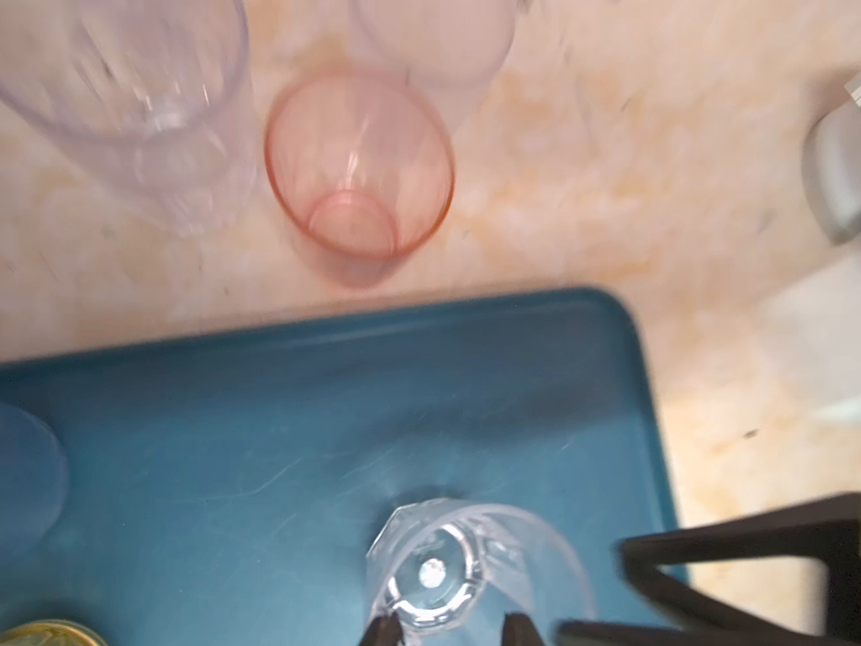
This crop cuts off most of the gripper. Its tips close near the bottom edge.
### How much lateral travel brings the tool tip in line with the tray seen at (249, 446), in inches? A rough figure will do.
left by 4

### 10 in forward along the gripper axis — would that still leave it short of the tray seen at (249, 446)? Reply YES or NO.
NO

